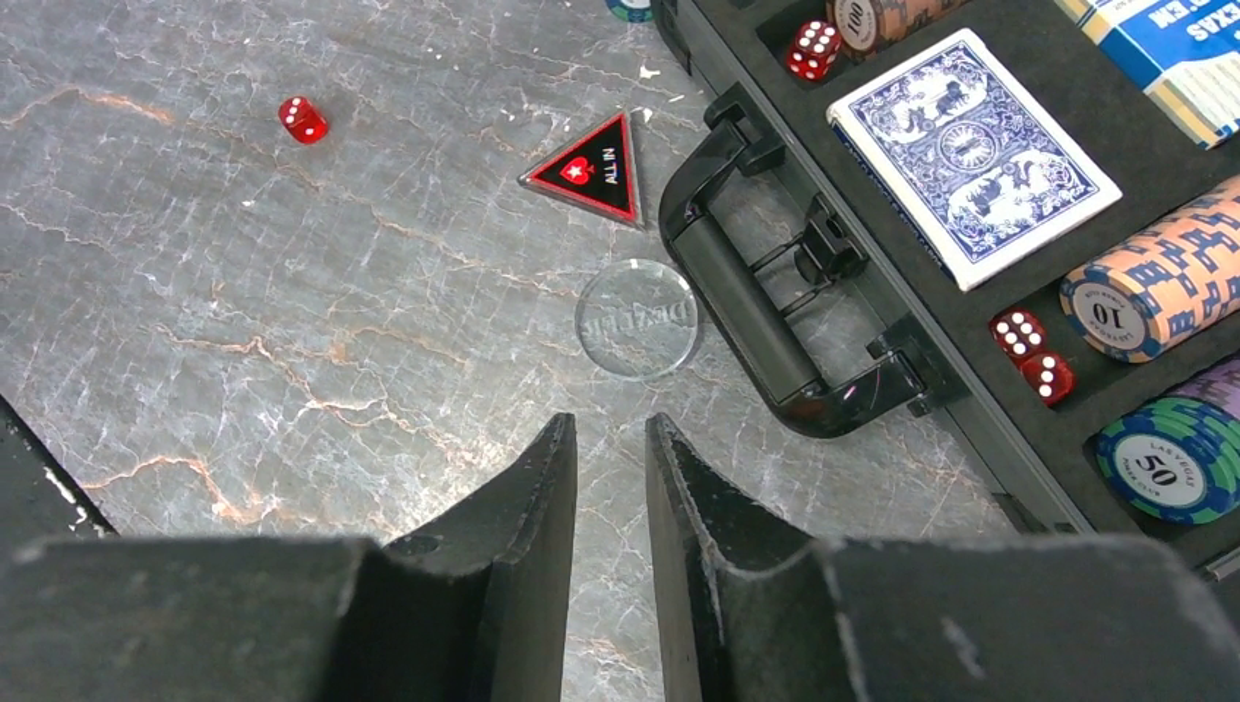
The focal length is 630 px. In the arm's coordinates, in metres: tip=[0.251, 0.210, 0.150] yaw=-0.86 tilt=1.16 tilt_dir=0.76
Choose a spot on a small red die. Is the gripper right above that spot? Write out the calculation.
Small red die: at (303, 119)
Where the gripper would land: (648, 472)
Gap right in the image: about -0.178 m
Gap up in the image: about 0.184 m
Image right, in the arm's axes = (cos(yaw), sin(yaw)) = (cos(-0.86), sin(-0.86)) = (0.652, -0.758)
Image up, in the arm's axes = (-sin(yaw), cos(yaw)) = (0.758, 0.652)
Move = gap right * image right + gap up * image up = -0.178 * (0.652, -0.758) + 0.184 * (0.758, 0.652) = (0.023, 0.255) m
Target = tip + move = (0.251, 0.210) + (0.023, 0.255) = (0.274, 0.465) m
Distance to move = sqrt(0.023^2 + 0.255^2) = 0.256 m
Lined up (within 0.02 m)? 0.256 >= 0.02, so no
